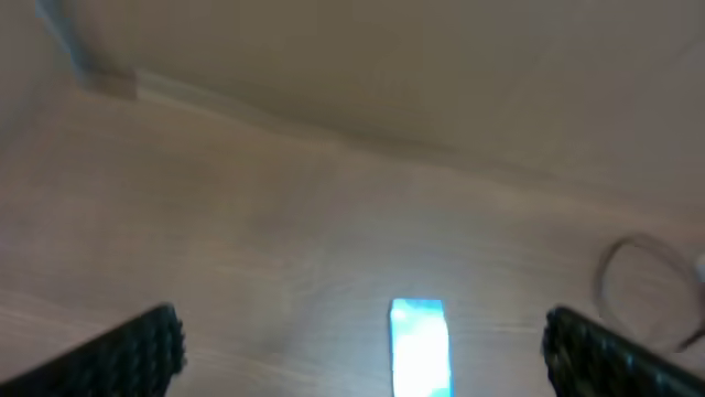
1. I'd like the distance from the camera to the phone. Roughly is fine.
Approximately 48 centimeters.
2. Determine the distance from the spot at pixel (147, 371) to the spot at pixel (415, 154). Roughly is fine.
Approximately 61 centimeters.
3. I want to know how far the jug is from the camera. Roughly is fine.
No jug visible.
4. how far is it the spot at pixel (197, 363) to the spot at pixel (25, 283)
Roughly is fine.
Approximately 26 centimeters.
